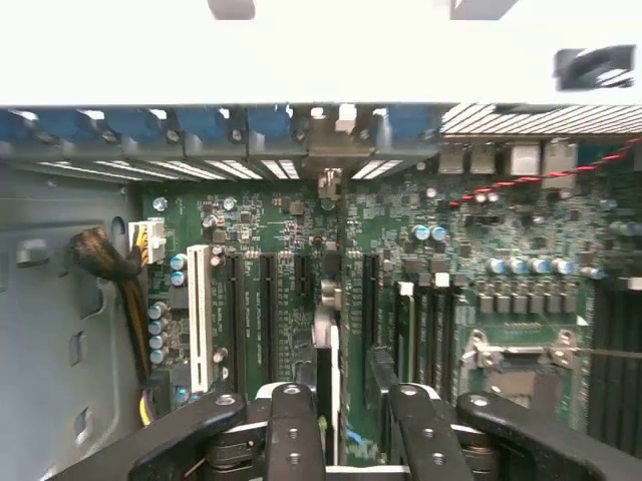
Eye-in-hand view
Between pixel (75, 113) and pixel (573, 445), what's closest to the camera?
Pixel (573, 445).

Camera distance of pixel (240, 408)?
About 0.095 m.

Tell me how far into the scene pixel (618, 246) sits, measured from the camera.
About 0.241 m.

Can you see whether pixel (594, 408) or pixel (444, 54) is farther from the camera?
Pixel (594, 408).

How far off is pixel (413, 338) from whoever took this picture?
About 0.225 m.

